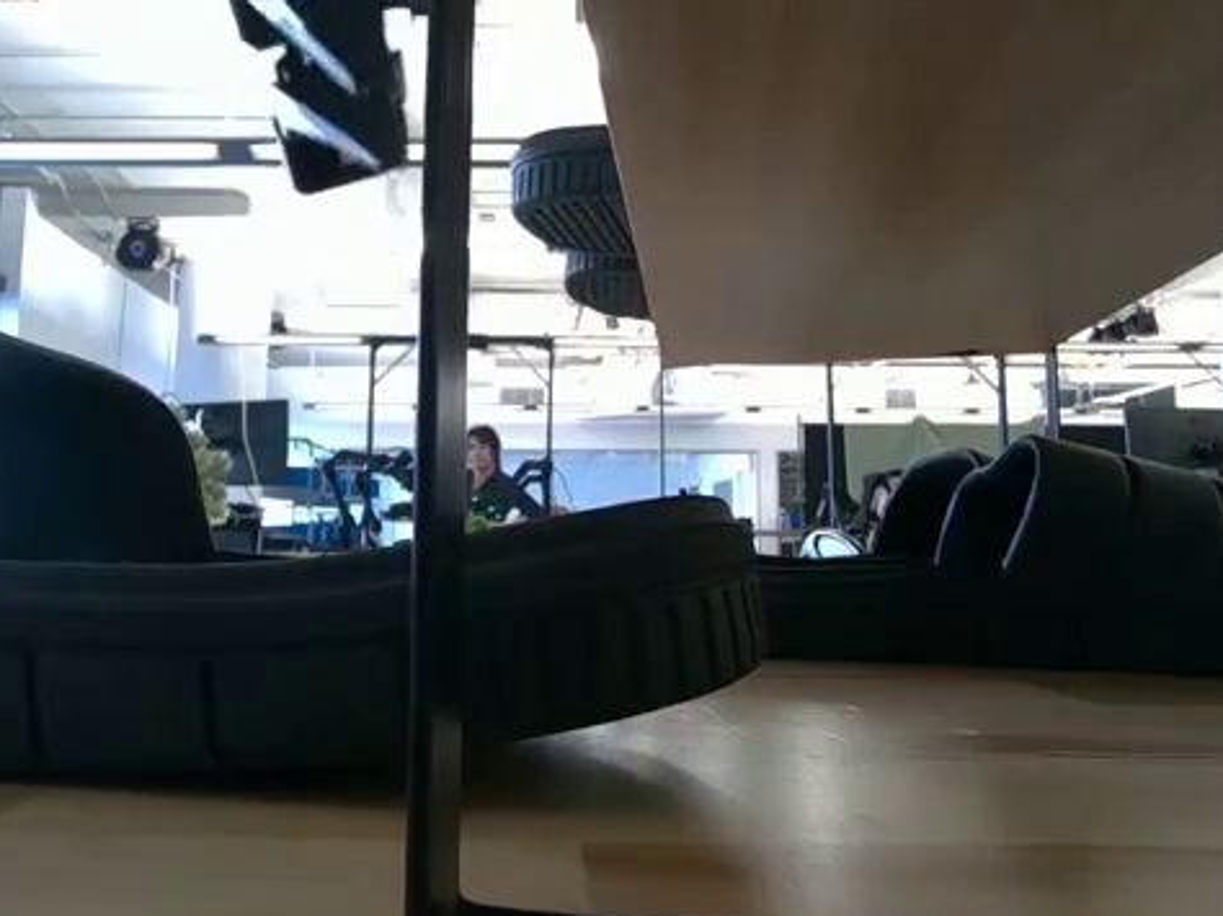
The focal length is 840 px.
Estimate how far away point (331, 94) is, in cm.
34.6
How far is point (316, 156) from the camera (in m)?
0.422
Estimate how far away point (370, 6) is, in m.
0.304
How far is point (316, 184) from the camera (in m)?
0.416
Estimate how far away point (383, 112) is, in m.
0.337
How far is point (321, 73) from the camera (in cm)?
35.5
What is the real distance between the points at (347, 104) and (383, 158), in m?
0.037
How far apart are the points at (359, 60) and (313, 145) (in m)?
0.127
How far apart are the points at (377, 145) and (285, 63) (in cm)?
7.6
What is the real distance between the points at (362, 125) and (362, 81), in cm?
3.6
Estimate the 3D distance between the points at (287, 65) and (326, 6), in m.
0.068
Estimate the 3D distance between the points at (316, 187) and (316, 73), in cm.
6.9
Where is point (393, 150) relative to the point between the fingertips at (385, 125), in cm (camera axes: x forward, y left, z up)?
1.3, -0.1, -0.5
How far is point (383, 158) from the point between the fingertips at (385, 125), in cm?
1.4
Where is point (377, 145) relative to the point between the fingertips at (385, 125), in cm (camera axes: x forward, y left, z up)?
1.4, 0.5, -0.2
